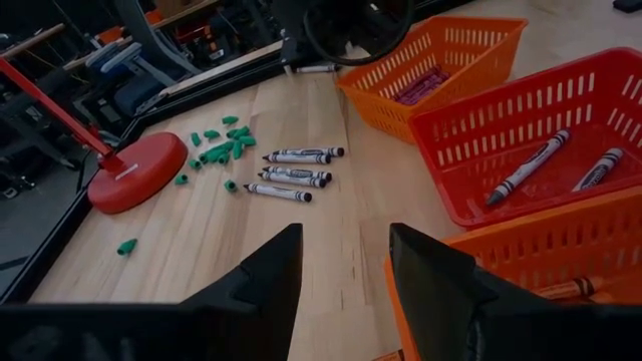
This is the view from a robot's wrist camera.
Which is at less depth: point (509, 162) or point (194, 118)? point (509, 162)
Which is nearer to the camera, would you say: point (231, 35) or point (465, 202)? point (465, 202)
Distance from point (161, 186) to point (62, 62) (centimetres)? 409.4
